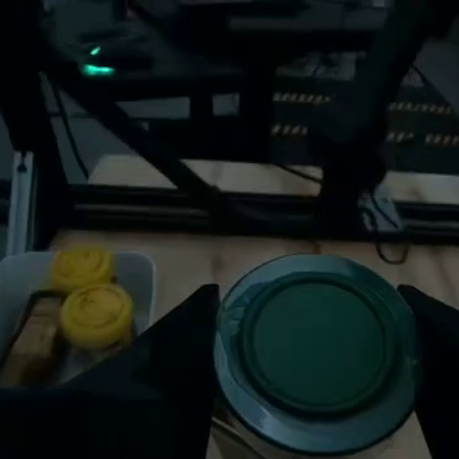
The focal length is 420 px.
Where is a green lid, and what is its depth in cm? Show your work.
Pixel: (245, 381)
Edges: (214, 354), (417, 354)
Size in pixels = 417 - 214 = 203 px
True size ≈ 4.3 cm
Depth = focal length · true size / size in pixels = 420 · 4.3 / 203 = 8.9 cm
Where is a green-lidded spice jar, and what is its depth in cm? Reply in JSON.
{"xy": [318, 334], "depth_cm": 8.9}
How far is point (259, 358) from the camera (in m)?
0.086
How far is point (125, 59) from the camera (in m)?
0.826
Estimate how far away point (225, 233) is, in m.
0.544
